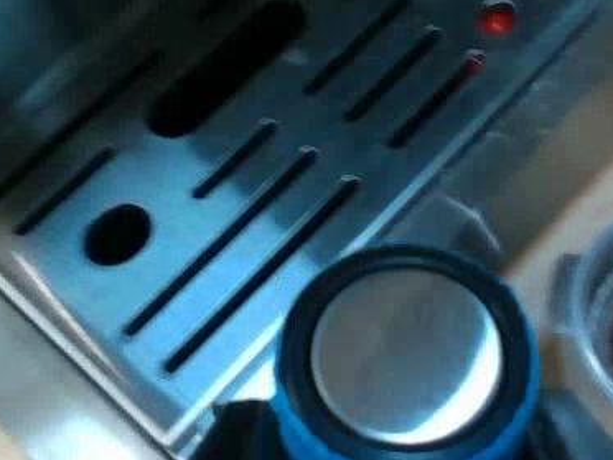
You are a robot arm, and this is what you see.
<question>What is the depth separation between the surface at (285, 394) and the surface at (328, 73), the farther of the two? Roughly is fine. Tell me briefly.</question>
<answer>Close to 185 mm.</answer>
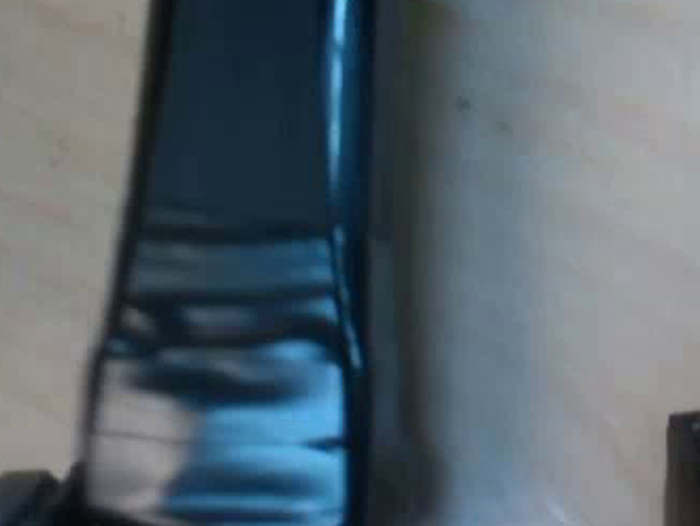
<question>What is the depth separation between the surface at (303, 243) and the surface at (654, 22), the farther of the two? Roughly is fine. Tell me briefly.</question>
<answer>Close to 30 mm.</answer>
